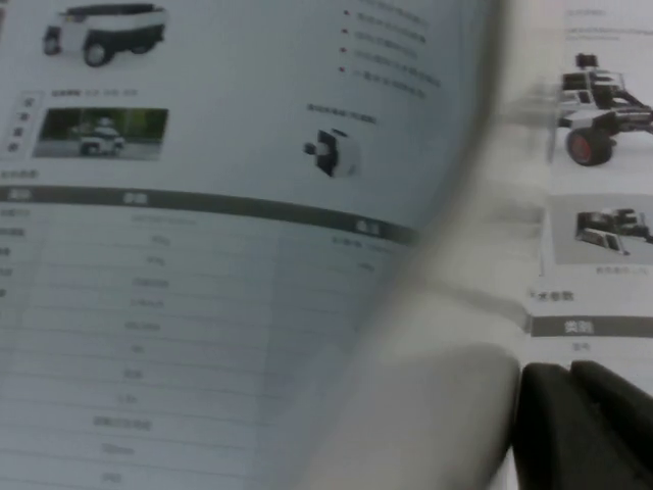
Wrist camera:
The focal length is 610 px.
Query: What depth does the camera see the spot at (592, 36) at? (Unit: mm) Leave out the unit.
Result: 333
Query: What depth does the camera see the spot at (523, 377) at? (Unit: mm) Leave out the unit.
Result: 110
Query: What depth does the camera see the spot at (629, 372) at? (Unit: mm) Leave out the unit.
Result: 239
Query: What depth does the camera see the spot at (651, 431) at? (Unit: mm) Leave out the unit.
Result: 85
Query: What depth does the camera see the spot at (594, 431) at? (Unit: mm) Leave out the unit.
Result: 85
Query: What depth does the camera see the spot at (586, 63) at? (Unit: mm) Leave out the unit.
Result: 323
